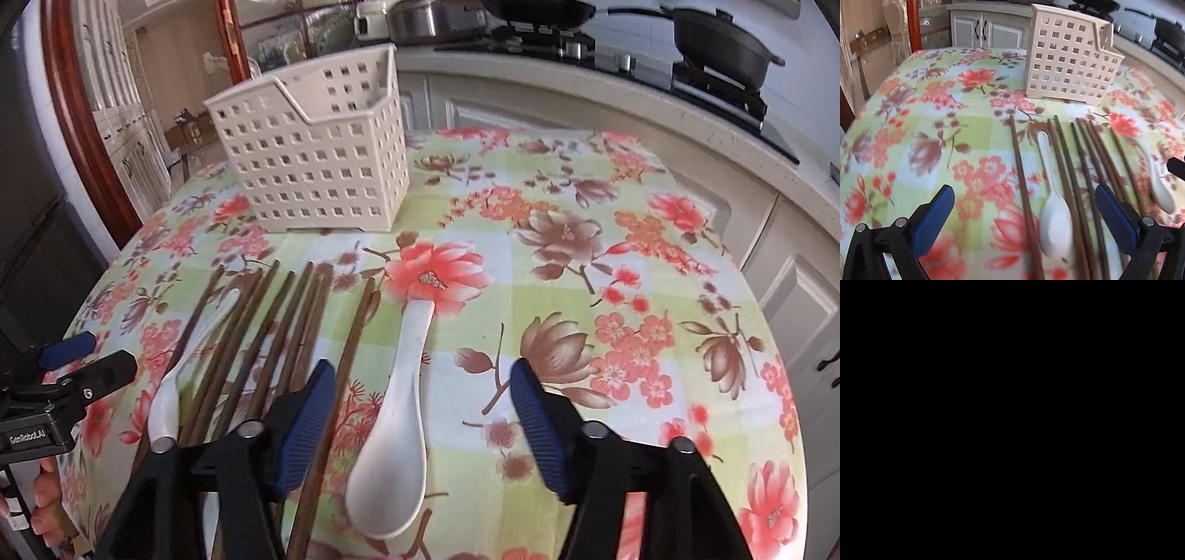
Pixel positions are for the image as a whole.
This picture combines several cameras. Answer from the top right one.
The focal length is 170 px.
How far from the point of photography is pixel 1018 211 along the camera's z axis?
6.24 inches

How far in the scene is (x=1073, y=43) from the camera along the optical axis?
7.65 inches

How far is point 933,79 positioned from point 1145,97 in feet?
1.704

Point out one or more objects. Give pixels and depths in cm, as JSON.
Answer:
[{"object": "floral-cloth table", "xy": [929, 128], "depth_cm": 22.0}, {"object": "cream perforated utensil holder", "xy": [1070, 60], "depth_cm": 21.6}]

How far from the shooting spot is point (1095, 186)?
0.178m

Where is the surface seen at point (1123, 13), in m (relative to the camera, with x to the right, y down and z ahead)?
(0.698, -0.829, 0.686)

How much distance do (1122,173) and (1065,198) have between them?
9.6 cm

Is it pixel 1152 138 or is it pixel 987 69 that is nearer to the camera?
pixel 1152 138

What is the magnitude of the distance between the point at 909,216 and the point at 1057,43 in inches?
10.87

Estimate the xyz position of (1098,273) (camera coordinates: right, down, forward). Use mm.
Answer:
(82, 134, 112)

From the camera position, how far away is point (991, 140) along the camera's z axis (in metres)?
0.215

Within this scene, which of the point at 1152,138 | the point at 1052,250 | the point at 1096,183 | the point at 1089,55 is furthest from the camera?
the point at 1152,138

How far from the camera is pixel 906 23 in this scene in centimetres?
138.9

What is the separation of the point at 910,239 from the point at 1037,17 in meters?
0.243

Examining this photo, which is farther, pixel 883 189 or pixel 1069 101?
pixel 1069 101

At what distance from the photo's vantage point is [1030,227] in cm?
14.7

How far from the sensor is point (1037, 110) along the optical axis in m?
0.258

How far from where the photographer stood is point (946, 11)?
1043 mm
